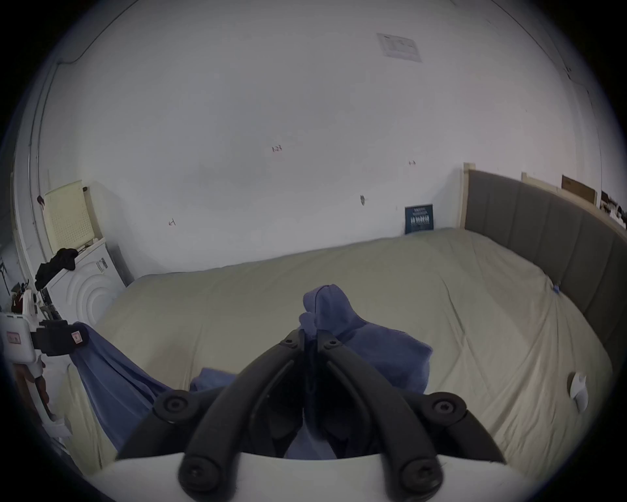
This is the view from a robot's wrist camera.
What distance separates the spot at <181, 240> from the camera (m)?
=> 0.832 metres
What is the distance between the camera and the spot at <218, 110> (m)?
=> 0.585 metres
Give the depth of the spot at <474, 263> relative to the camera. I need it in m.
=> 0.498 metres
Along the viewing direction, how far away is the spot at <265, 372> (m)?
=> 0.064 metres
